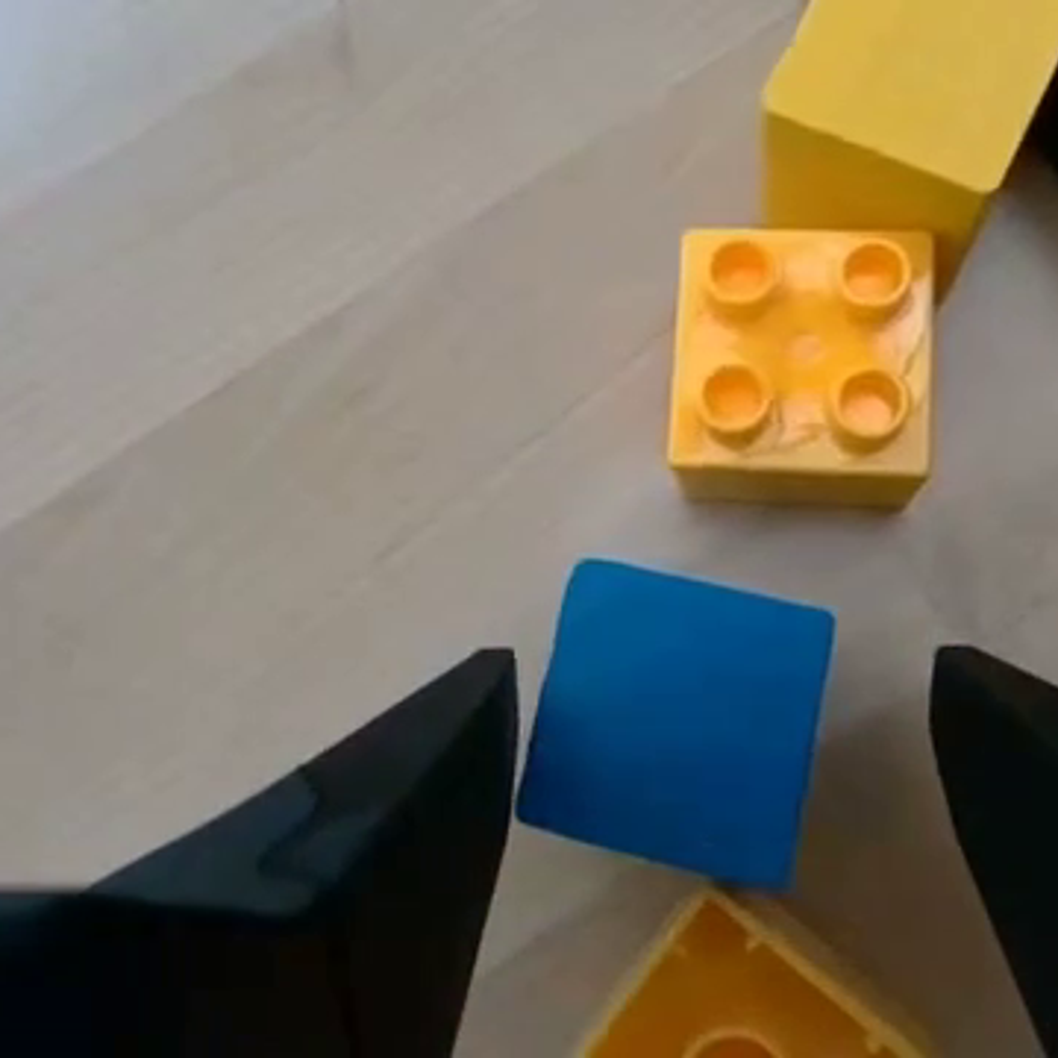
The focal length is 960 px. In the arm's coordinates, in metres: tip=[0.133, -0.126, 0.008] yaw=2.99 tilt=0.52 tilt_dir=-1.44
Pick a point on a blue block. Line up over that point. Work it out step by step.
Blue block: at (692, 659)
Where the gripper would land: (751, 693)
Offset right in the image ≈ -0.007 m
Offset up in the image ≈ 0.004 m
Image right, in the arm's axes = (cos(yaw), sin(yaw)) = (cos(2.99), sin(2.99)) = (-0.989, 0.151)
Image up, in the arm's axes = (-sin(yaw), cos(yaw)) = (-0.151, -0.989)
Move = offset right × image right + offset up × image up = -0.007 × (-0.989, 0.151) + 0.004 × (-0.151, -0.989) = (0.006, -0.005) m
Target = tip + move = (0.133, -0.126) + (0.006, -0.005) = (0.139, -0.131) m
Length of the move = √(0.006² + (-0.005)²) = 0.008 m
Lined up to begin with (within 0.02 m)? 0.008 < 0.02, so yes
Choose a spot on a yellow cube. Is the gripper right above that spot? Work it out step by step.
Yellow cube: at (730, 994)
Where the gripper would land: (751, 693)
Offset right in the image ≈ -0.003 m
Offset up in the image ≈ -0.034 m
Image right, in the arm's axes = (cos(yaw), sin(yaw)) = (cos(2.99), sin(2.99)) = (-0.989, 0.151)
Image up, in the arm's axes = (-sin(yaw), cos(yaw)) = (-0.151, -0.989)
Move = offset right × image right + offset up × image up = -0.003 × (-0.989, 0.151) + (-0.034) × (-0.151, -0.989) = (0.008, 0.033) m
Target = tip + move = (0.133, -0.126) + (0.008, 0.033) = (0.141, -0.093) m
Length of the move = √(0.008² + 0.033²) = 0.034 m
Lined up (within 0.02 m)? 0.034 ≥ 0.02, so no
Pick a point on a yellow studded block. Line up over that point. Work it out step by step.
Yellow studded block: at (803, 318)
Where the gripper would land: (751, 693)
Offset right in the image ≈ 0.006 m
Offset up in the image ≈ 0.046 m
Image right, in the arm's axes = (cos(yaw), sin(yaw)) = (cos(2.99), sin(2.99)) = (-0.989, 0.151)
Image up, in the arm's axes = (-sin(yaw), cos(yaw)) = (-0.151, -0.989)
Move = offset right × image right + offset up × image up = 0.006 × (-0.989, 0.151) + 0.046 × (-0.151, -0.989) = (-0.013, -0.045) m
Target = tip + move = (0.133, -0.126) + (-0.013, -0.045) = (0.120, -0.171) m
Length of the move = √((-0.013)² + (-0.045)²) = 0.047 m
Lined up to begin with (within 0.02 m)? 0.047 ≥ 0.02, so no
